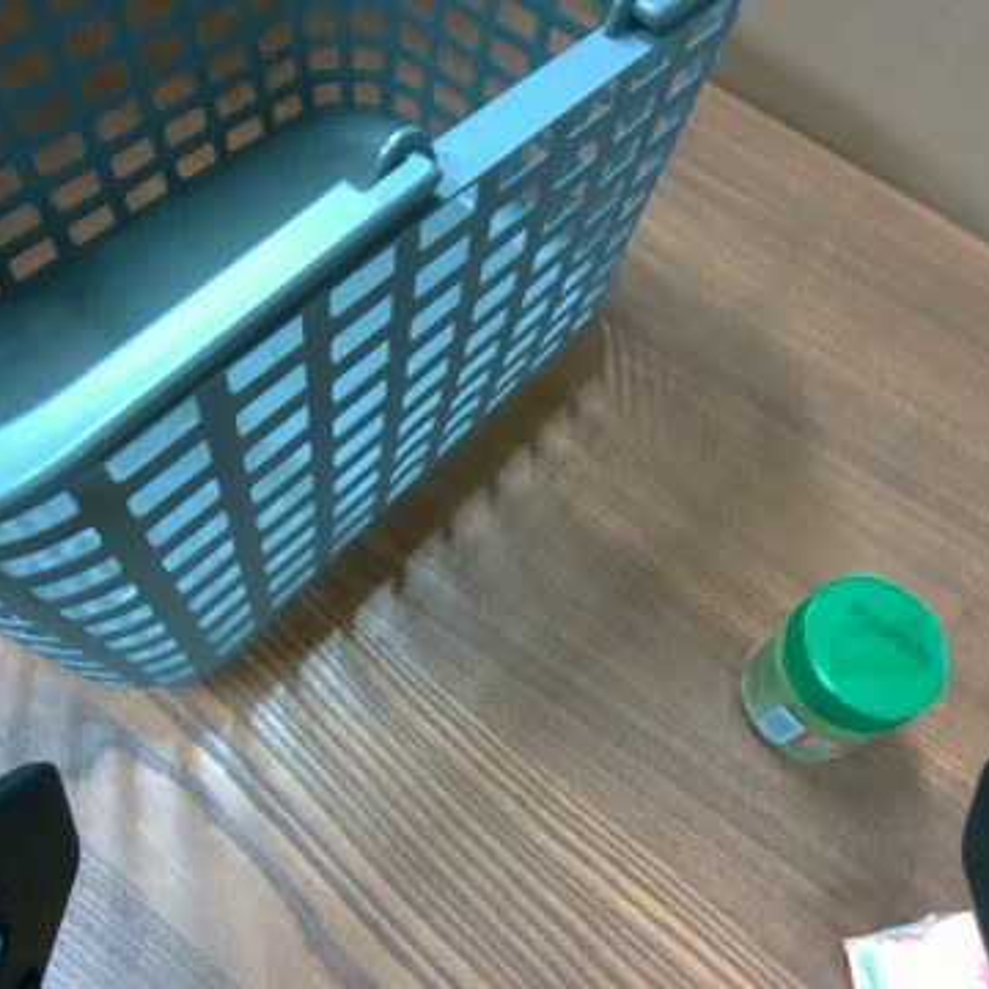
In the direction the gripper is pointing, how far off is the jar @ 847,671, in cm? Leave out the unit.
23.3
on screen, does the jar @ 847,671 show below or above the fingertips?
Above.
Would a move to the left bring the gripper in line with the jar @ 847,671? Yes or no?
No.
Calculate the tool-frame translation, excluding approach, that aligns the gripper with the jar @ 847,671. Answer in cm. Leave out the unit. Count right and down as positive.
(13.6, 15.9)
